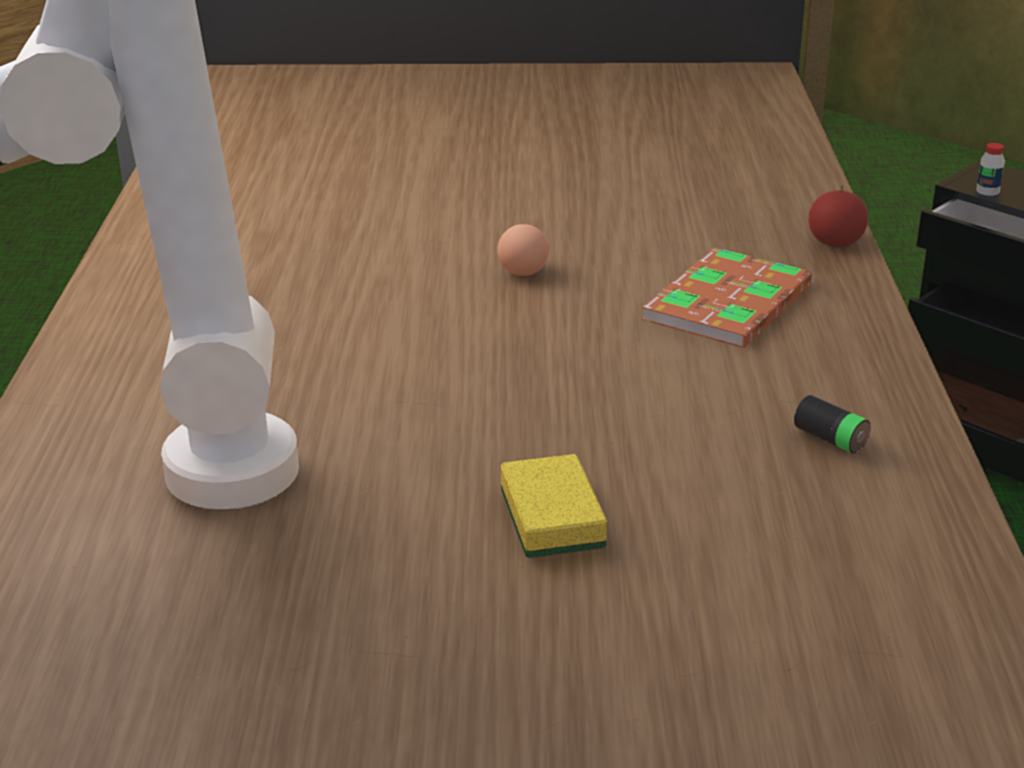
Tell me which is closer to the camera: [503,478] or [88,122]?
[88,122]

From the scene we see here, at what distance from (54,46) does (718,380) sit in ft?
2.27

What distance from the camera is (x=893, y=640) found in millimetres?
1143

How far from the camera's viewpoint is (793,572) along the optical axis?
3.991 feet

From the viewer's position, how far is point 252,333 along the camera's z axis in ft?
4.14

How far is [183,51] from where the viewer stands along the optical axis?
1126 millimetres

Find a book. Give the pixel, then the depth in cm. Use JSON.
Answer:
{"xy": [727, 297], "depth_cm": 160.1}

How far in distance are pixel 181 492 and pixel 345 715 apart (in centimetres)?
30.9

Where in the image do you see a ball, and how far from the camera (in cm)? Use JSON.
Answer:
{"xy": [523, 250], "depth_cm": 164.5}

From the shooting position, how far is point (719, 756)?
1.04 metres

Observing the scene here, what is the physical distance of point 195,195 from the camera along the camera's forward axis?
1.18 meters

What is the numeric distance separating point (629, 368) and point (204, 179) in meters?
0.50

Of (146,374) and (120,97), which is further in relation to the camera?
(146,374)

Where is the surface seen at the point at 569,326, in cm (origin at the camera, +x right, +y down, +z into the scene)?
(6.0, -6.0, 158.0)

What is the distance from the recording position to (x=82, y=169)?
4.36m

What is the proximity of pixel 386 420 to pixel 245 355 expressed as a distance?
0.726 ft

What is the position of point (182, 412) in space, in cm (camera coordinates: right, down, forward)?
(-27.1, 2.3, 125.3)

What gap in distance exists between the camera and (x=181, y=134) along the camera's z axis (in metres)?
1.15

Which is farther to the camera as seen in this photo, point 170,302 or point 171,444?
point 171,444
